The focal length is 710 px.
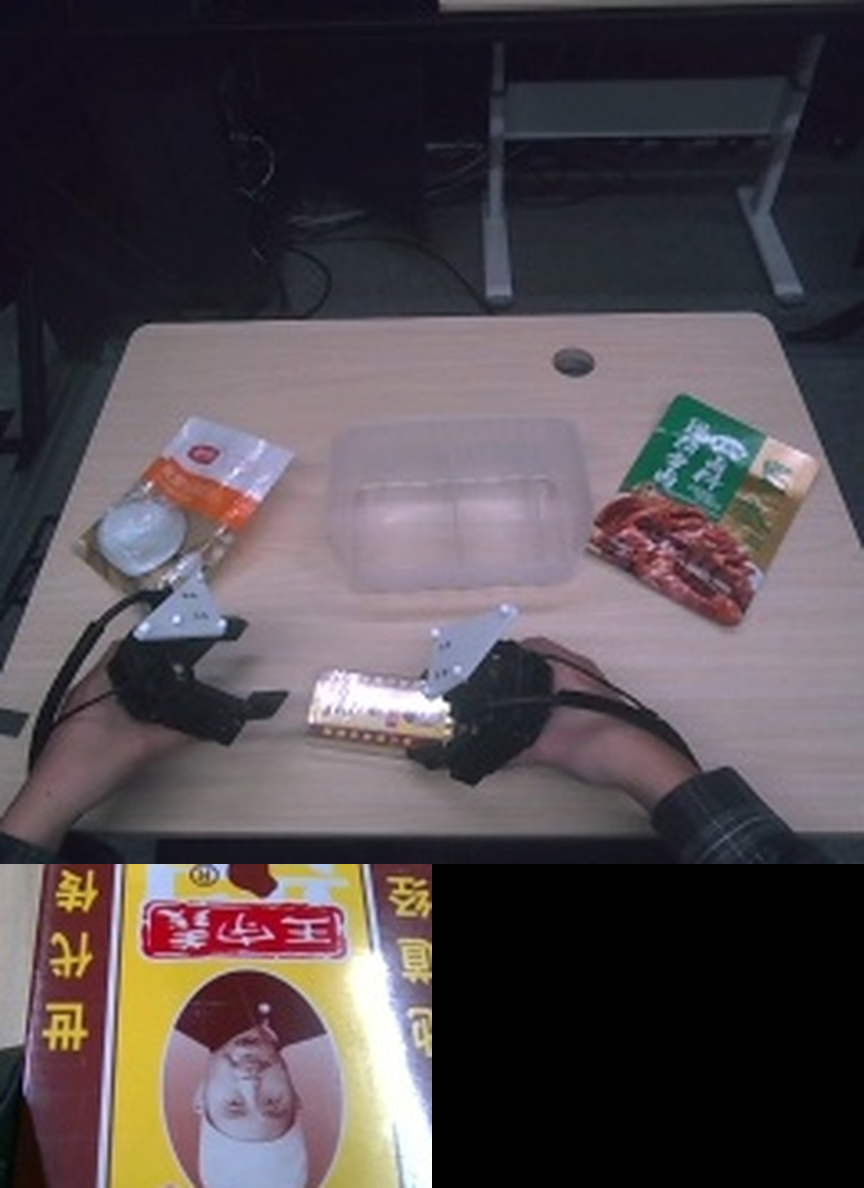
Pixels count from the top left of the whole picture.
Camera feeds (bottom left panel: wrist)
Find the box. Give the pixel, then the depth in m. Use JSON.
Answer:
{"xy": [250, 898], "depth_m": 0.092}

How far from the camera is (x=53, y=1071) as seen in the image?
0.081m

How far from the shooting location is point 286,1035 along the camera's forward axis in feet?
0.275

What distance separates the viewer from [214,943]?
0.089 m

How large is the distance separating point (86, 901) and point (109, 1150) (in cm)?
3.3

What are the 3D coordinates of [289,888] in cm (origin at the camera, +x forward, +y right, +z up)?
(9.3, 0.9, 1.8)

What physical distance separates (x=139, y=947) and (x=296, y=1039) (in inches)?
0.88

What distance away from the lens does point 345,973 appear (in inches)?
3.48

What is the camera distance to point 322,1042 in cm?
8.4

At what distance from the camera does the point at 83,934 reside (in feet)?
0.290

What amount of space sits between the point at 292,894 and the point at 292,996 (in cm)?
1.5

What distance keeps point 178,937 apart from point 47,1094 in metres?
0.025

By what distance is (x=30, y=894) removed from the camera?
133 millimetres

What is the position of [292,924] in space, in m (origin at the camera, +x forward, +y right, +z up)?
(0.091, 0.010, 0.013)

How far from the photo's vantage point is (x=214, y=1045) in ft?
0.271
